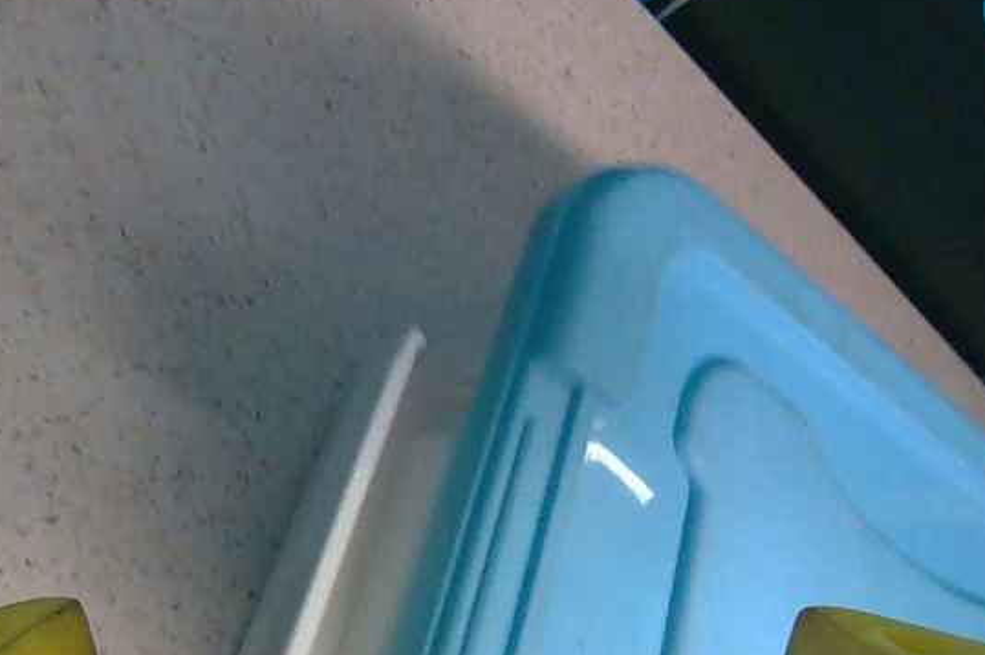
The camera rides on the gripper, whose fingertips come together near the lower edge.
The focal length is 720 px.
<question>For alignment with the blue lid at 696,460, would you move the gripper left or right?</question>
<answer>Right</answer>
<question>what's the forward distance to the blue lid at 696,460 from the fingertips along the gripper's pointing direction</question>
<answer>0.072 m</answer>
